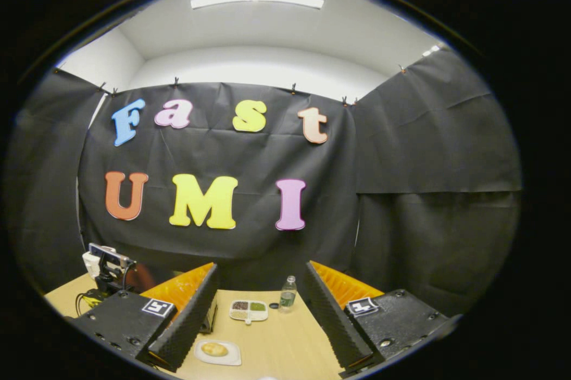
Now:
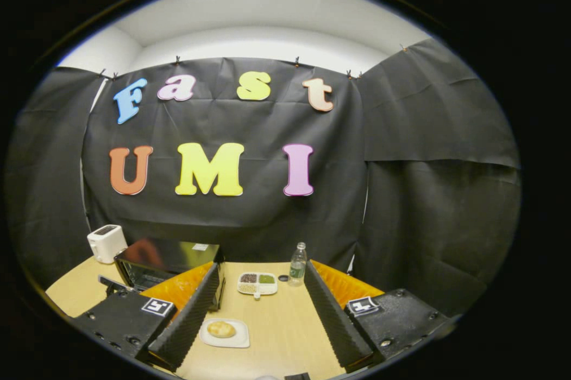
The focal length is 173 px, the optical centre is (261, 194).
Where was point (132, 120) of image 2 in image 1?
[129, 144]
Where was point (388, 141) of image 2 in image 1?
[381, 173]
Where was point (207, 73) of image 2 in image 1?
[204, 99]
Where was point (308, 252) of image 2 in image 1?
[299, 281]
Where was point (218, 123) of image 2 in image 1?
[213, 155]
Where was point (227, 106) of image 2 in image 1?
[223, 137]
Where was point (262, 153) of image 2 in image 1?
[255, 187]
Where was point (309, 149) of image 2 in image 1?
[302, 184]
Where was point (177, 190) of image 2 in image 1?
[171, 220]
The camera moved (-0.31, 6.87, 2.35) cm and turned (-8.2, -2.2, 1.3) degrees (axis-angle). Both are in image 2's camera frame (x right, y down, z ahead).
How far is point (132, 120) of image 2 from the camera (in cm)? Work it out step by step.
Same point in image 1: (129, 144)
Lens distortion: too large to triangulate
Depth ≈ 66.4 cm
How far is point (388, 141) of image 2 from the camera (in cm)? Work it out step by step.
Same point in image 1: (381, 173)
Lens distortion: too large to triangulate
Depth ≈ 69.1 cm
